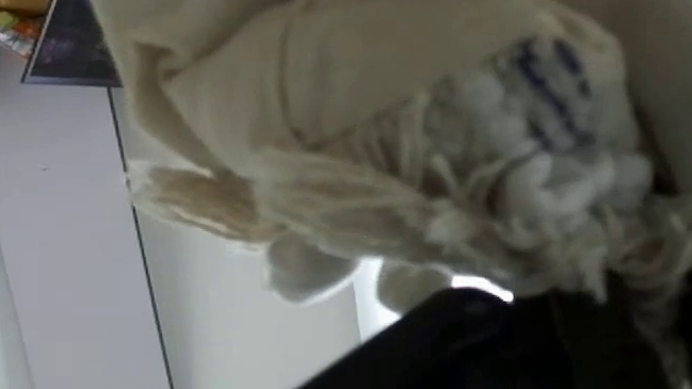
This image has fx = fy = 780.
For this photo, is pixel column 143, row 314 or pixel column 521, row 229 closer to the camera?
pixel column 521, row 229
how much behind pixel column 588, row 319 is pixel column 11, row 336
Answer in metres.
2.277 m
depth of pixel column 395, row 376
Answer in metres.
0.104 m
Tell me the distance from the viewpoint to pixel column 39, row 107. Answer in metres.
2.310 m
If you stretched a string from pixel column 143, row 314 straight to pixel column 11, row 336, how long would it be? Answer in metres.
0.357 m
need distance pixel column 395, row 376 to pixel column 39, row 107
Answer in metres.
2.374 m
